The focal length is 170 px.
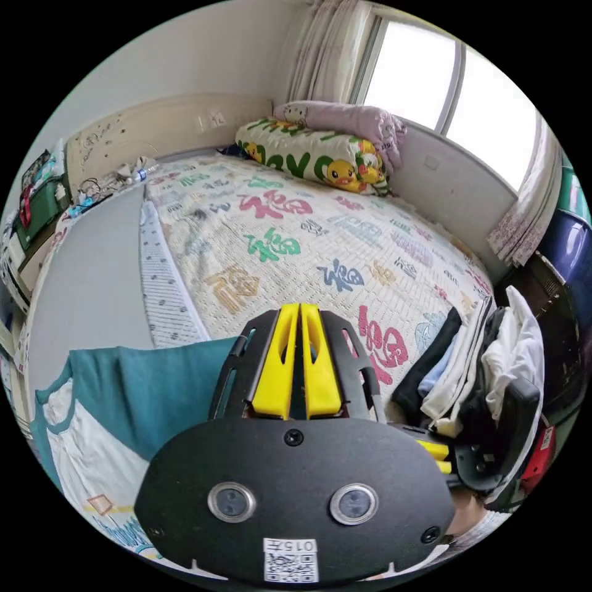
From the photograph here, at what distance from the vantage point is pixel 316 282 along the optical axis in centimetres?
35.3

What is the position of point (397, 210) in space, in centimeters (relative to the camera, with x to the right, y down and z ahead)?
(61.6, -57.0, 88.2)

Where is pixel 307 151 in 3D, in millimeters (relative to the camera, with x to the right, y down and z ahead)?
(53, -859, 761)

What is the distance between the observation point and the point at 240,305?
0.947 ft

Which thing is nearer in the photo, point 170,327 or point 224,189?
point 170,327

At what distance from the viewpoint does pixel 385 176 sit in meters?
1.054

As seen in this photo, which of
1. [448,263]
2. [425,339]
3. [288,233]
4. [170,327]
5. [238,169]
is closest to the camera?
[170,327]

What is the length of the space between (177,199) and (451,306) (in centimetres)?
105.3

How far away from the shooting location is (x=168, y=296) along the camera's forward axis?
0.868 ft

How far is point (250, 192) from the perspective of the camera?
1.931 ft

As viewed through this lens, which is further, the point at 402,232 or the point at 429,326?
the point at 402,232

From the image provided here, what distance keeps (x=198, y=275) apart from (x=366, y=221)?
62.3 centimetres

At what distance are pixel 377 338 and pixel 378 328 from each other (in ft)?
0.071

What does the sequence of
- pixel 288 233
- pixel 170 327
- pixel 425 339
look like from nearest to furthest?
pixel 170 327 → pixel 425 339 → pixel 288 233

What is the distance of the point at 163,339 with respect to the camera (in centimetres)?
21.9

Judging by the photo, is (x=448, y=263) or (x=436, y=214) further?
(x=436, y=214)

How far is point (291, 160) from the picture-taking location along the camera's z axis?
84.1 cm

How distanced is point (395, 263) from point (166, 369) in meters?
0.588

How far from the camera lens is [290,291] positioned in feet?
1.071

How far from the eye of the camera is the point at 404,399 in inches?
8.42

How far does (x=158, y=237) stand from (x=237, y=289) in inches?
12.09

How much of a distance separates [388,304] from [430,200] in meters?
1.348

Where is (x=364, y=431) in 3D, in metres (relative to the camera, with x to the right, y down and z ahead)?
(0.022, 0.043, 0.046)
